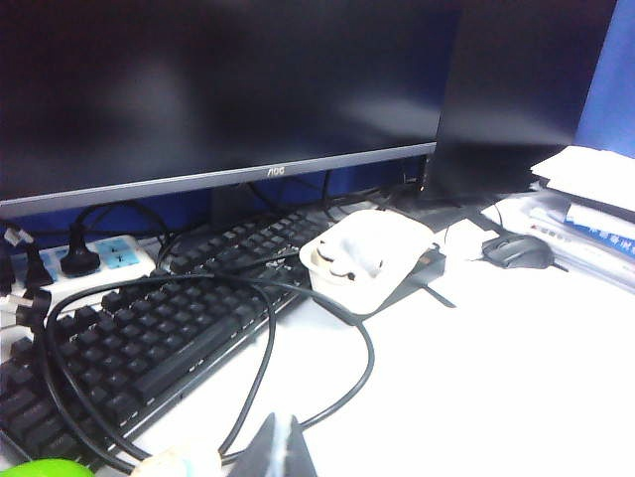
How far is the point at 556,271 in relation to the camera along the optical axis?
676 mm

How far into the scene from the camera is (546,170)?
724mm

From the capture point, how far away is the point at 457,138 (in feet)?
2.499

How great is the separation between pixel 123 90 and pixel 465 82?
51.5 centimetres

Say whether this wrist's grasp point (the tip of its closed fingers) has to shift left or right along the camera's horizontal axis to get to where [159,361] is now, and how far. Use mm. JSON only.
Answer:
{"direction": "left", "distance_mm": 135}

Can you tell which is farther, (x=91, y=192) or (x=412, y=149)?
(x=412, y=149)

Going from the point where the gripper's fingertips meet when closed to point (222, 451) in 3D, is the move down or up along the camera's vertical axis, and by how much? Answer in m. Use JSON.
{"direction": "down", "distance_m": 0.127}

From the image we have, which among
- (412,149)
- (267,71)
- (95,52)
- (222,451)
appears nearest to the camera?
(222,451)

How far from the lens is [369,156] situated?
64.6cm

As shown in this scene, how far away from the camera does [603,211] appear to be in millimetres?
666

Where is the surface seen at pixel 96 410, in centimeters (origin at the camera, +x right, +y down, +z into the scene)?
(-17.0, 12.7, 33.6)

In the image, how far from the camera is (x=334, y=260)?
46.9cm

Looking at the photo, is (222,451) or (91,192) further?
(91,192)

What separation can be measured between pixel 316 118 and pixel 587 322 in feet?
1.396

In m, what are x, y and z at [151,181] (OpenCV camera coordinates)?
(-0.178, -0.059, 0.460)

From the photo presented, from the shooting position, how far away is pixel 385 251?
486 millimetres

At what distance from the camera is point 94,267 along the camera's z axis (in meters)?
0.505

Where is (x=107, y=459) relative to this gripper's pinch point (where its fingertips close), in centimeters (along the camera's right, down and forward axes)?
(-14.2, 11.5, 21.9)

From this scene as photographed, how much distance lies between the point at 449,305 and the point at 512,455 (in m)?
0.214

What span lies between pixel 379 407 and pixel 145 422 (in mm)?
201

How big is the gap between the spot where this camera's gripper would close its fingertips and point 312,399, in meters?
0.339

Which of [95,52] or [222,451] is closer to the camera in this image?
[222,451]

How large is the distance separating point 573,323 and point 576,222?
6.88 inches

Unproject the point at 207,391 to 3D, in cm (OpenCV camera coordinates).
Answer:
(-10.7, 13.7, 41.0)

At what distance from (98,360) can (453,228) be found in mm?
578

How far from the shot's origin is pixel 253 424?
1.258 feet

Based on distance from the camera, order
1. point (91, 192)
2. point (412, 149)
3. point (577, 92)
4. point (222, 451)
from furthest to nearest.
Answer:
point (577, 92) → point (412, 149) → point (91, 192) → point (222, 451)
